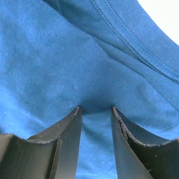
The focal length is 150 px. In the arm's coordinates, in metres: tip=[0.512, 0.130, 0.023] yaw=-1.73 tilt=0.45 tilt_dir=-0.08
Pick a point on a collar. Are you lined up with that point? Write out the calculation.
Collar: at (150, 52)
Going straight down, the gripper lands at: (95, 109)
Offset right in the picture ~ 0.046 m
Offset up in the picture ~ 0.058 m
Picture right, in the arm's axes = (cos(yaw), sin(yaw)) = (cos(-1.73), sin(-1.73)) = (-0.159, -0.987)
Picture up, in the arm's axes = (-sin(yaw), cos(yaw)) = (0.987, -0.159)
Move = offset right * picture right + offset up * picture up = 0.046 * (-0.159, -0.987) + 0.058 * (0.987, -0.159) = (0.050, -0.055) m
New position = tip + move = (0.512, 0.130) + (0.050, -0.055) = (0.562, 0.075) m
Distance to move = sqrt(0.050**2 + (-0.055)**2) = 0.074 m
Lined up (within 0.02 m)? 0.074 >= 0.02, so no
